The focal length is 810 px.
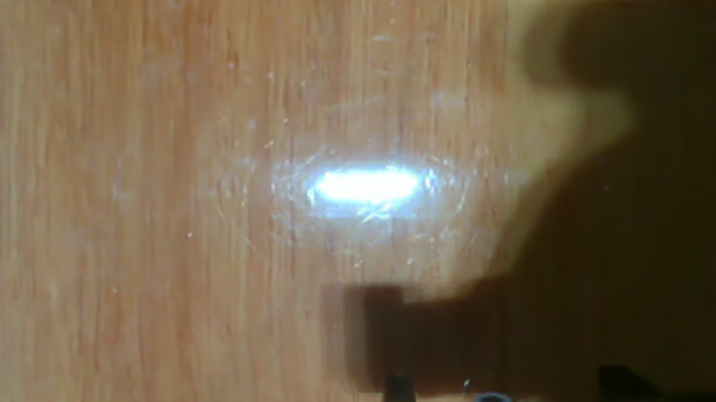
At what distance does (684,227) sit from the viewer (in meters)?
0.234

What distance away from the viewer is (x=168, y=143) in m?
0.248

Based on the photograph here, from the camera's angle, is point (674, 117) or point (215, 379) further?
point (215, 379)

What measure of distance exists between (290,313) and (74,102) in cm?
9.3

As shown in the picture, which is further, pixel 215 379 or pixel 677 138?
pixel 215 379

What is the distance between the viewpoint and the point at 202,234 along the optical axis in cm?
24.9

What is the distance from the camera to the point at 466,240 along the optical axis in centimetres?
24.1

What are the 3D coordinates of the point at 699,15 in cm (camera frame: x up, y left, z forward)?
(5.3, -9.7, 22.9)

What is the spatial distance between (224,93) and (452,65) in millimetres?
69

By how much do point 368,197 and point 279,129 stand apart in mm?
34

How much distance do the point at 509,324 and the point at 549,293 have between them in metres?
0.015

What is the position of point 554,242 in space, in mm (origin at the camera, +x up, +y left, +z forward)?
(-12, -58, 239)

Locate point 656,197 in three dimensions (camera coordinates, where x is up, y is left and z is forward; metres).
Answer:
(0.001, -0.087, 0.235)

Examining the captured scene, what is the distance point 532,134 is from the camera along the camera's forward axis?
0.237 m

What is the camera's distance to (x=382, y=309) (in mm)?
246

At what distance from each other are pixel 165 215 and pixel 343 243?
0.056 meters

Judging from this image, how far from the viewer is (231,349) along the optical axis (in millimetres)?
251

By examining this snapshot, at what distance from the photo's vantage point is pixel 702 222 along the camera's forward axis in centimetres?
23.4

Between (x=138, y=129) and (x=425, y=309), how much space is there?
0.104m

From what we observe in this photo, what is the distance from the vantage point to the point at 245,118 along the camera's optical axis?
24.5 centimetres
